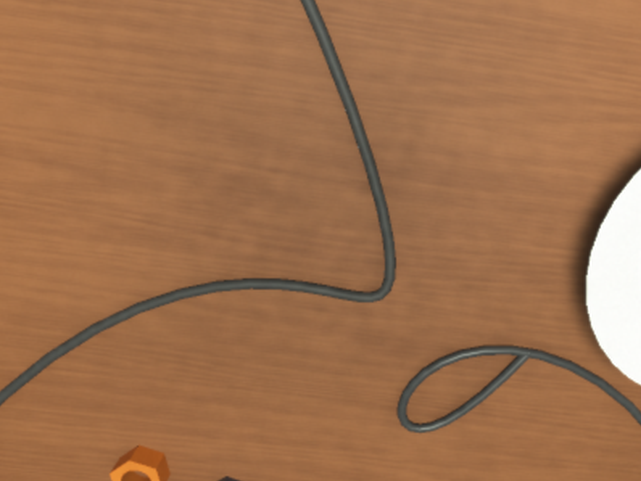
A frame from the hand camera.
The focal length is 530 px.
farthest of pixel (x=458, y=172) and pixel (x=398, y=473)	pixel (x=398, y=473)
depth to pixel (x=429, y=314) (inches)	13
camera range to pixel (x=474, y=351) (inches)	13
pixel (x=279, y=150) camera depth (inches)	12
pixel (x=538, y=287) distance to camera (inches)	13
